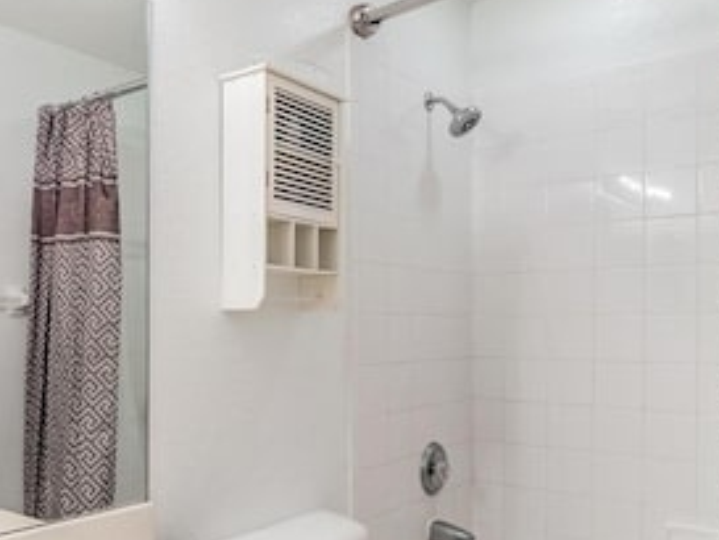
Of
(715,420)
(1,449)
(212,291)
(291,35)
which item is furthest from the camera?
(715,420)

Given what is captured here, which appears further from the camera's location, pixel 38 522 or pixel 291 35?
pixel 291 35

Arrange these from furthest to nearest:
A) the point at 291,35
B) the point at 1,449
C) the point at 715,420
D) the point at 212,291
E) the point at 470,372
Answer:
the point at 470,372, the point at 715,420, the point at 291,35, the point at 212,291, the point at 1,449

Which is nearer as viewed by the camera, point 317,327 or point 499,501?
point 317,327

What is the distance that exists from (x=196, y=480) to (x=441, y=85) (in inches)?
63.7

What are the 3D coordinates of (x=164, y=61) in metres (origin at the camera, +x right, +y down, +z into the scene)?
(-0.40, -0.41, 1.47)

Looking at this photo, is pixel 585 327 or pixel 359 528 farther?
pixel 585 327

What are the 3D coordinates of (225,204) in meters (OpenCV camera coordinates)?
(-0.30, -0.14, 1.56)

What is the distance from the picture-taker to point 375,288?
2108 millimetres

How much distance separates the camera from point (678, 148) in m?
2.34

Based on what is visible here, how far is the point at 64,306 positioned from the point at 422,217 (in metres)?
1.35

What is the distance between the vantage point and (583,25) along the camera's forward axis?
2537mm

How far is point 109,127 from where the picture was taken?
1.36 meters

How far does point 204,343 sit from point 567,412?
141 cm

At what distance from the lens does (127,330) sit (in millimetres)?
1359

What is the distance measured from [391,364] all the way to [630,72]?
119 centimetres

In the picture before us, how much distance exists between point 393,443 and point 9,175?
4.46ft

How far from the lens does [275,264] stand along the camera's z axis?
5.07ft

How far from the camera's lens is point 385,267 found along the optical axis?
2.16m

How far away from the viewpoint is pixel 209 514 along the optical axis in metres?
1.47

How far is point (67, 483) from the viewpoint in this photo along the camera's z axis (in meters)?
1.20

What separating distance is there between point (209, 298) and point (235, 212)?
0.64 feet

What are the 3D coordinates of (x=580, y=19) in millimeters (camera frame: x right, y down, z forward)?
(693, -790, 2542)
